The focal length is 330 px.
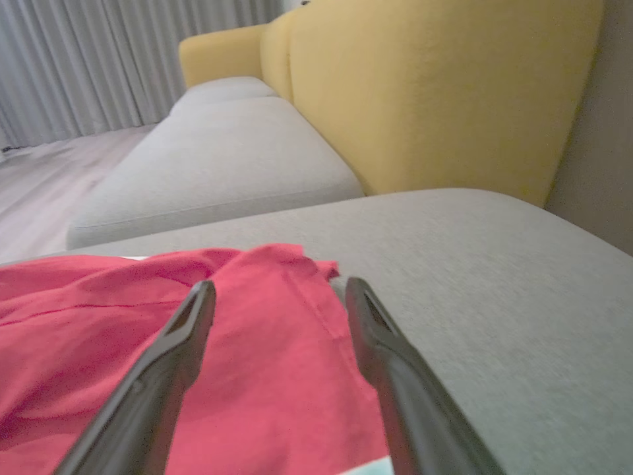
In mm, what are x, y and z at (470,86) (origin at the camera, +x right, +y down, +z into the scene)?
(220, -217, 513)

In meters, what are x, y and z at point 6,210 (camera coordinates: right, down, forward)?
(-1.639, -0.152, 1.529)

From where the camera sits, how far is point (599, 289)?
0.876ft

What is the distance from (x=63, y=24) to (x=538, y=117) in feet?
12.190

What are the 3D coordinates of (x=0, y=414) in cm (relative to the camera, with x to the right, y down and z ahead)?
(-16.6, 9.3, 14.1)

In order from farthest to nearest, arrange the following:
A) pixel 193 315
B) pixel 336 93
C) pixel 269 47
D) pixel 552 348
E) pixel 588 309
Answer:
pixel 269 47, pixel 336 93, pixel 588 309, pixel 552 348, pixel 193 315

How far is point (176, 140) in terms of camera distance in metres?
0.822

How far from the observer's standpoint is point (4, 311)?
181mm

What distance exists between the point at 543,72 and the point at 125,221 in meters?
0.685

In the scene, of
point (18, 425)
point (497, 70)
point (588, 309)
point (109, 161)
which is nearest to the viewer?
point (18, 425)

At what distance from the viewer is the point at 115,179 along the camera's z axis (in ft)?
2.078

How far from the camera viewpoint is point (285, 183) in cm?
57.3

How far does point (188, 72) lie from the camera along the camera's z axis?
2.466 m

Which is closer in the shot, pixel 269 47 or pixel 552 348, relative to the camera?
pixel 552 348

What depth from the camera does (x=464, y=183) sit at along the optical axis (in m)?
0.590

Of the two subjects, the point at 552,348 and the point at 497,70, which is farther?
the point at 497,70

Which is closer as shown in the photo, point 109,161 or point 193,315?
point 193,315

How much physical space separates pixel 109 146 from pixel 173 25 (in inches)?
50.84

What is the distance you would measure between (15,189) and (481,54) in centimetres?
250.4

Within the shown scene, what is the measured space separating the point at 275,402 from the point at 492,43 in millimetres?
546

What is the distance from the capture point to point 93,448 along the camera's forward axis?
4.8cm

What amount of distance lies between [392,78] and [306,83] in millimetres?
677

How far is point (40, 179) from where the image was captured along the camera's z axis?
193.1 cm
